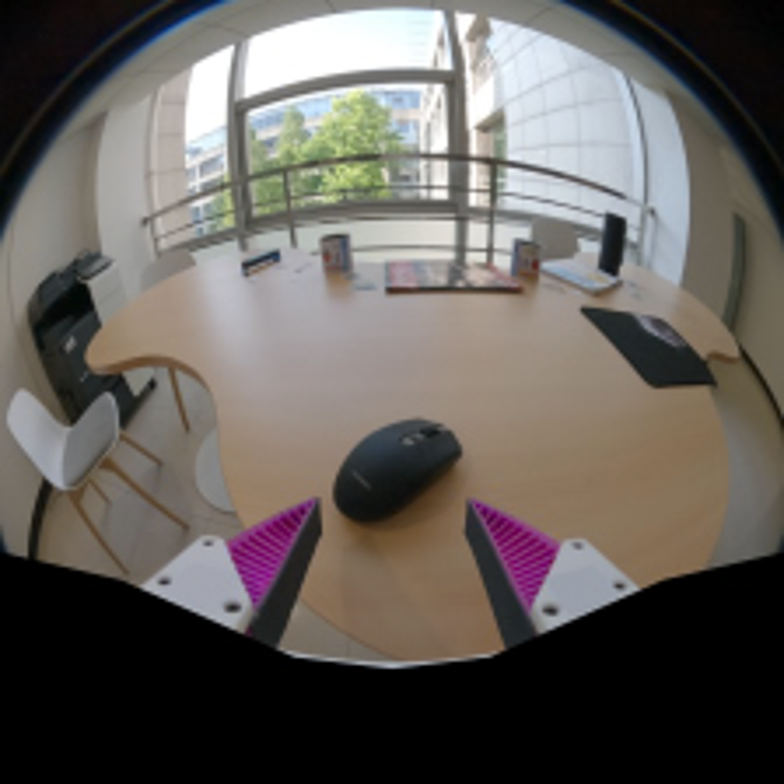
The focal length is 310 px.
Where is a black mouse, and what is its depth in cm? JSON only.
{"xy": [386, 470], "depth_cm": 20.7}
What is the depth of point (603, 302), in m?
0.538
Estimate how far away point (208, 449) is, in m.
1.252
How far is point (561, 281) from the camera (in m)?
0.624
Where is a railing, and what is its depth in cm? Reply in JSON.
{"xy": [299, 201], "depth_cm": 167.1}
